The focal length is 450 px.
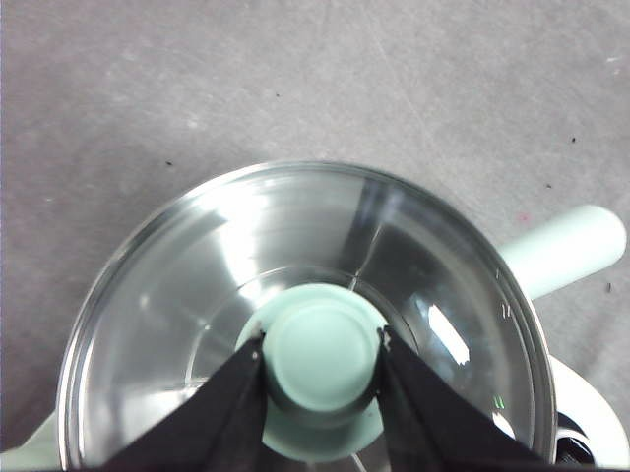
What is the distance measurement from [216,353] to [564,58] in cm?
40.2

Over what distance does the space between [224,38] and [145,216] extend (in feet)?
0.569

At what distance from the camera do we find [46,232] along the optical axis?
31.2 cm

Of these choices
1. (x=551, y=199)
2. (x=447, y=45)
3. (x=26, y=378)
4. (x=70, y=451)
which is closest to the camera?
(x=70, y=451)

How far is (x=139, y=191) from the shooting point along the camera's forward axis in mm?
328

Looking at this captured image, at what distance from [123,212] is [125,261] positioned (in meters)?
0.185

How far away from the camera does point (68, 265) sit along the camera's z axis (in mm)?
305

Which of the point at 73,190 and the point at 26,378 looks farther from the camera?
the point at 73,190

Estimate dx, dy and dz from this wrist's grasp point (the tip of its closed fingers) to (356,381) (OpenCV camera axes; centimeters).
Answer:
(0.7, 0.4, -2.0)

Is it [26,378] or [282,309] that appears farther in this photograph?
[26,378]

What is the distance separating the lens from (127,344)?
155 mm

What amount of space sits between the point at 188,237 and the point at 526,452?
0.130m

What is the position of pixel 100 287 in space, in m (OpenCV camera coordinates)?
(-0.074, 0.017, 0.149)

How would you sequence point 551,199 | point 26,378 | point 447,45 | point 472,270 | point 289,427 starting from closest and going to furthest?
1. point 289,427
2. point 472,270
3. point 26,378
4. point 551,199
5. point 447,45

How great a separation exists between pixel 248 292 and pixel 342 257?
0.042m

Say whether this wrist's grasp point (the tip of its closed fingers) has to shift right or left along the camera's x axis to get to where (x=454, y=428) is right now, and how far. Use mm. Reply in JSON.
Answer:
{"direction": "right", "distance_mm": 21}

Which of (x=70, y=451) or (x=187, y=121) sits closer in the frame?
(x=70, y=451)

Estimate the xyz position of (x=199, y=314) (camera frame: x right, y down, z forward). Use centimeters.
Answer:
(-4.8, 3.1, 17.5)

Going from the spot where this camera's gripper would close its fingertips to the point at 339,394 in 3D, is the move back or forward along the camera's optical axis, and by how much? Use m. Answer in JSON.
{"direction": "back", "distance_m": 0.021}

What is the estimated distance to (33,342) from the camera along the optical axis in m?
0.286

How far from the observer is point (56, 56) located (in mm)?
365

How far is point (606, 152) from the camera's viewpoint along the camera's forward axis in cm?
37.1

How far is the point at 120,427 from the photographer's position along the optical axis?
0.489 ft

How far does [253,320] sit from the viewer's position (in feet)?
0.401

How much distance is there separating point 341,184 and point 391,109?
21.6cm

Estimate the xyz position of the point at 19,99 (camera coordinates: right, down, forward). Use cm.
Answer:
(-23.6, -10.7, 34.9)

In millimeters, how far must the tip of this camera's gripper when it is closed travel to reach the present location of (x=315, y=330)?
17
